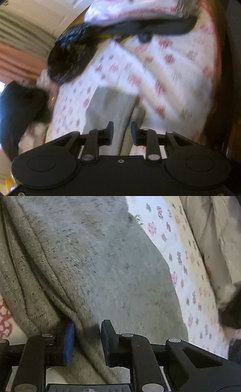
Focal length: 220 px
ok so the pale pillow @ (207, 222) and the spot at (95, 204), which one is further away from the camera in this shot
The pale pillow @ (207, 222)

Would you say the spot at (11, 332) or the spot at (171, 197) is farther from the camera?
The spot at (171, 197)

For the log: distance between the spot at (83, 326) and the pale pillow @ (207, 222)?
55.5 centimeters

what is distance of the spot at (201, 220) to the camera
57.0 centimeters

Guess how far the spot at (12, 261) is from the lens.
13.9 centimeters

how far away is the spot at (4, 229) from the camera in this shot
13.3 centimeters

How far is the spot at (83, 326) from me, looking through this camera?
14.4 centimeters

